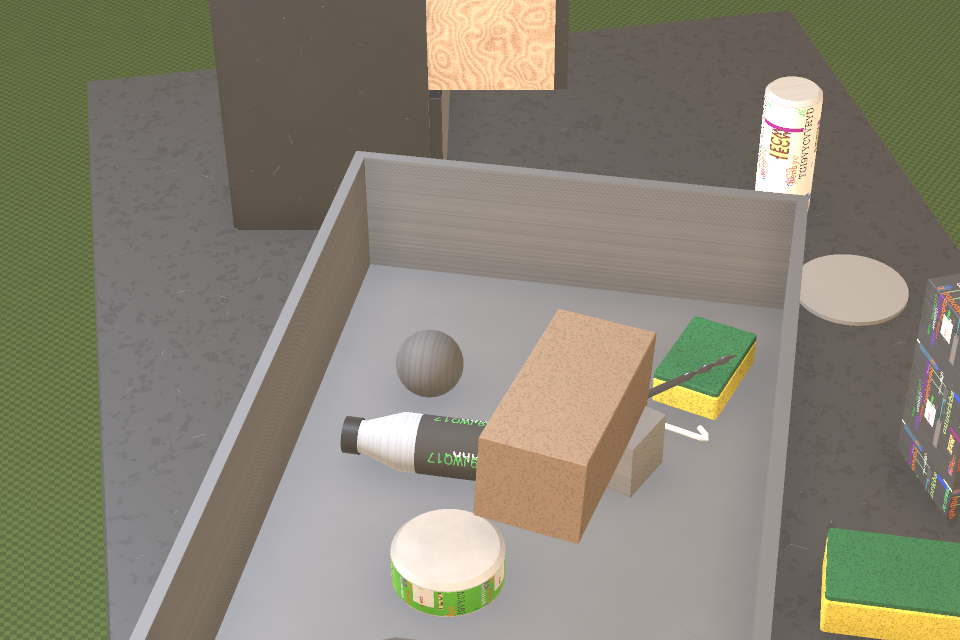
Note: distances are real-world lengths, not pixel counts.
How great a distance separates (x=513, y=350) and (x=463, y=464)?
185 mm

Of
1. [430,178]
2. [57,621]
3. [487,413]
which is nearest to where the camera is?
[487,413]

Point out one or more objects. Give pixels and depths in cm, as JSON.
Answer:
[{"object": "box", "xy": [564, 426], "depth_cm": 126.1}]

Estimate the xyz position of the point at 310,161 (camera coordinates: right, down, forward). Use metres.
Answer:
(-0.158, -0.147, 1.644)

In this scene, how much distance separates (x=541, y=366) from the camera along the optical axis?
132.2cm

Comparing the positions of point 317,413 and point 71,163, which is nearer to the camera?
point 317,413

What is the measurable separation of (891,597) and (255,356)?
58.8cm

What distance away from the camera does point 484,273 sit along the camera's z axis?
1622mm

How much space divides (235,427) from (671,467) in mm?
360

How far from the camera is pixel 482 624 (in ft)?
4.22

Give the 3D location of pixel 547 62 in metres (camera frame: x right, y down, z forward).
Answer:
(0.061, -0.232, 1.590)

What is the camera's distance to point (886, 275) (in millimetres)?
1620

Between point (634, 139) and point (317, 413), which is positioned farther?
point (634, 139)

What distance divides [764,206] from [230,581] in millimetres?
562

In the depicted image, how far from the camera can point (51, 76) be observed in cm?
375.0

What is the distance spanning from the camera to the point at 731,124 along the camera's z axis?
183.7cm

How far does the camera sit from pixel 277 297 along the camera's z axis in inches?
63.26

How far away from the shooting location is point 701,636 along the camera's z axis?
4.189ft
